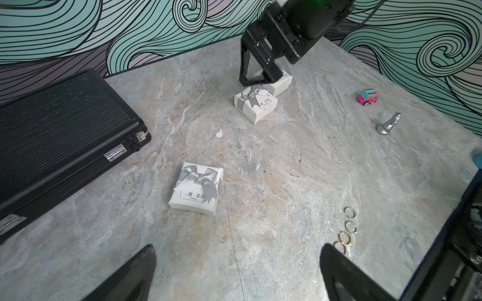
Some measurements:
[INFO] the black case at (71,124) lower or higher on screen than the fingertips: higher
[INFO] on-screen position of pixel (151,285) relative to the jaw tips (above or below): below
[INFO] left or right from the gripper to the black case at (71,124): left
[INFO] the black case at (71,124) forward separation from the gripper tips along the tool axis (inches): 9.0
